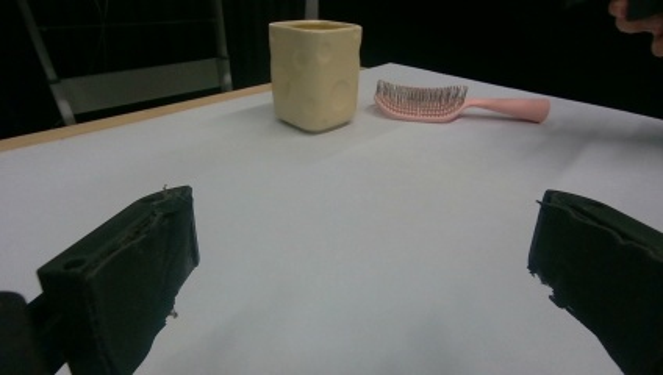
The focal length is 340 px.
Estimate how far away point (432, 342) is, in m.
0.17
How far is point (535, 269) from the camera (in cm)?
9.0
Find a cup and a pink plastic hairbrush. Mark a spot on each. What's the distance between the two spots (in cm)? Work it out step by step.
Cup: pixel (313, 44), depth ≈ 33.4 cm
Pink plastic hairbrush: pixel (419, 105), depth ≈ 44.7 cm
Difference across the image ≈ 13.8 cm
Depth difference = 44.7 − 33.4 = 11.3 cm
Distance = √(difference across the image² + depth difference²) = √(13.8² + 11.3²) = 17.8 cm
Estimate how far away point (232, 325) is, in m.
0.17
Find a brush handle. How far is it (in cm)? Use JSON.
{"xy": [530, 110], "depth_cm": 44.0}
